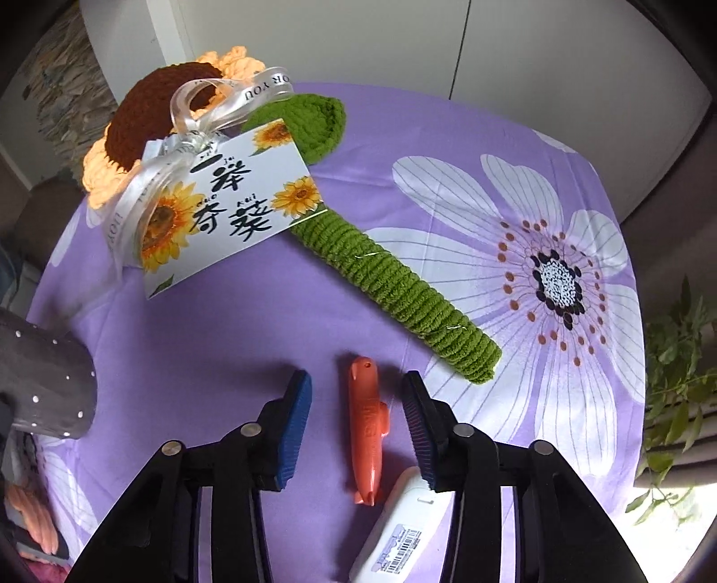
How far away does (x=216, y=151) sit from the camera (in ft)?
0.452

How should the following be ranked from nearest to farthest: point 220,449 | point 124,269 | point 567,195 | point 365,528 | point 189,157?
1. point 220,449
2. point 365,528
3. point 189,157
4. point 124,269
5. point 567,195

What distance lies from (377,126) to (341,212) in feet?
0.345

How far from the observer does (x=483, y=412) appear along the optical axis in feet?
0.387

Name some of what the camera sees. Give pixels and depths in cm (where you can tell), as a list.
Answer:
- crochet sunflower (148,121)
- orange pen (368,431): 10.7 cm
- green stem (395,292): 11.8 cm
- holder (49,386)
- printed card (229,202): 12.8 cm

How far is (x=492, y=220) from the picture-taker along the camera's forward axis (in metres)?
0.159

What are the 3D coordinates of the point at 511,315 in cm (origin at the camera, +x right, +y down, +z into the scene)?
(8.6, 0.5, 13.6)

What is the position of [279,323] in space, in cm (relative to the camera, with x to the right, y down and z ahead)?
(-3.8, 0.8, 13.4)

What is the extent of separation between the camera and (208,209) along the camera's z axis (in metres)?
0.127

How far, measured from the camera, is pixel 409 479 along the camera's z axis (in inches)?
3.67

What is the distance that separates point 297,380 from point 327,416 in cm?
2.5

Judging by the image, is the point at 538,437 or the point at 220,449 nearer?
the point at 220,449

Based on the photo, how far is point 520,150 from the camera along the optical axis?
7.65 inches

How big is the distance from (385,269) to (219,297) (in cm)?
9.1

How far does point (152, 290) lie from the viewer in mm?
116

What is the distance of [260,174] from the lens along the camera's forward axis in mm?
131

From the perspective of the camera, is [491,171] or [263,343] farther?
[491,171]

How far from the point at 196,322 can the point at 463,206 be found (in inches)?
6.95
